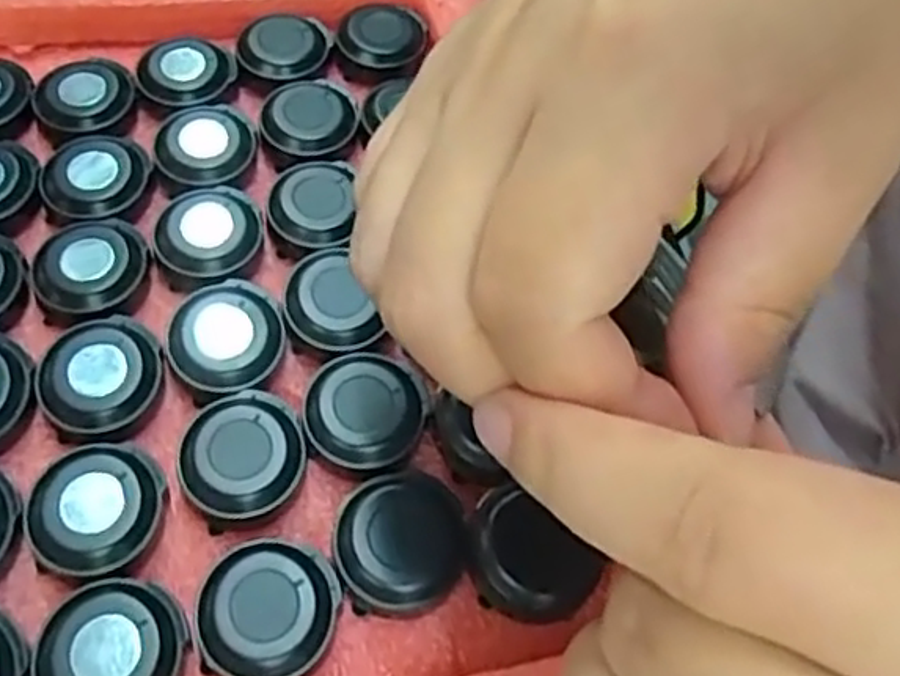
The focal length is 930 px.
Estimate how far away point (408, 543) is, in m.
0.207
